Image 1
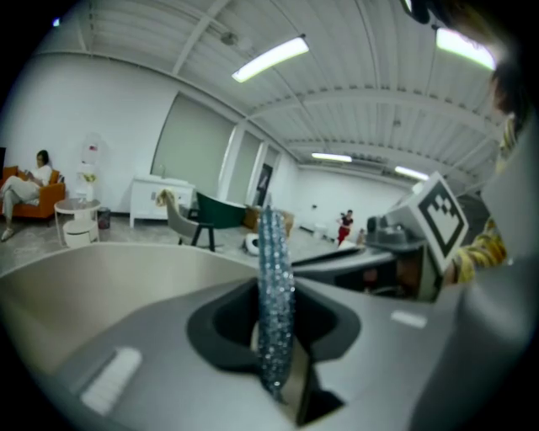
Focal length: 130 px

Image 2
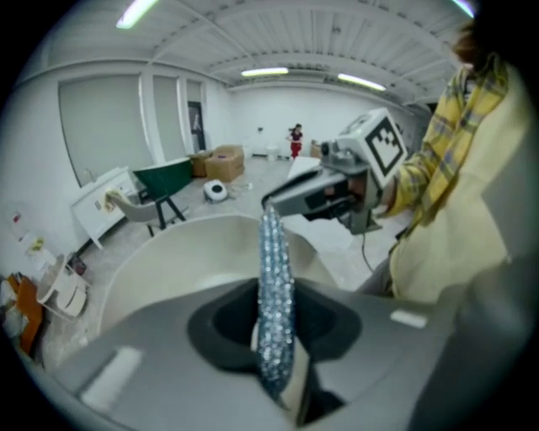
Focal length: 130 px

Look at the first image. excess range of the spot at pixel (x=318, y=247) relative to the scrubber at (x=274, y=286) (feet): 10
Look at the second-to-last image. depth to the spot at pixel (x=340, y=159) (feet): 12
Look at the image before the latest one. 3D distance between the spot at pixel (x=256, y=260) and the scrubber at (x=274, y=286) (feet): 6
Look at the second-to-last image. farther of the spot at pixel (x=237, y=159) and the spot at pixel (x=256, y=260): spot at pixel (x=237, y=159)
